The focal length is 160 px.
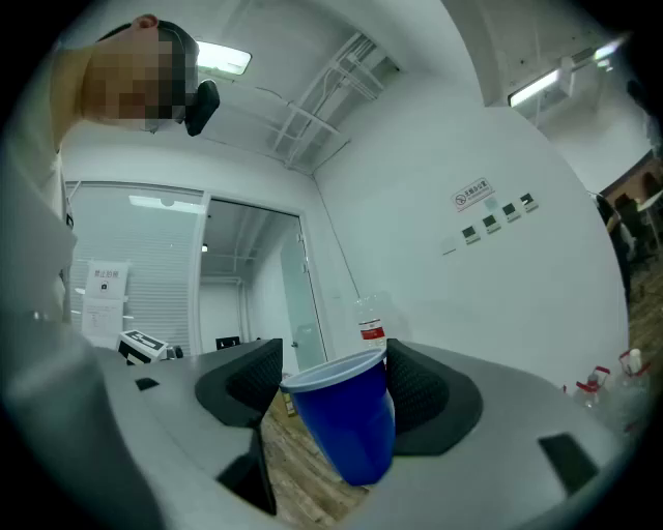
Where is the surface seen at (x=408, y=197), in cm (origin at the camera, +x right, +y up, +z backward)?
(55.2, 48.1, -101.0)

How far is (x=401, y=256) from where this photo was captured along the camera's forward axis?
1.054 m

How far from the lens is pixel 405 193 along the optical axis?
1.027m

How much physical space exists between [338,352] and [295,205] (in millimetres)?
1501

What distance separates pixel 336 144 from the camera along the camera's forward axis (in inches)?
64.64

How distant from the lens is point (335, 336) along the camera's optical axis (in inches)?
49.65

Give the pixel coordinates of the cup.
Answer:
[348,424]

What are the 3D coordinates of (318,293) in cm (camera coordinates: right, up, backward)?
(-11.8, -26.1, -134.8)

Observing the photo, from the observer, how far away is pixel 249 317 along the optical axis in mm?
3965

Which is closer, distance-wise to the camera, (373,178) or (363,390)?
(363,390)

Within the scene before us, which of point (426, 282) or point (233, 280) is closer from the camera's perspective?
point (426, 282)

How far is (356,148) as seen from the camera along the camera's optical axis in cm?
139.5

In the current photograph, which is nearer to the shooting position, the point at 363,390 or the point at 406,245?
the point at 363,390

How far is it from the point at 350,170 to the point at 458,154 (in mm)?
1002

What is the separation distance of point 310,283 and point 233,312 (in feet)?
12.061

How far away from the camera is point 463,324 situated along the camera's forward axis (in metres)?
0.716

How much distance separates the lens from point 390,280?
1115mm

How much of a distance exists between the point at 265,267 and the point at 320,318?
223.5 cm
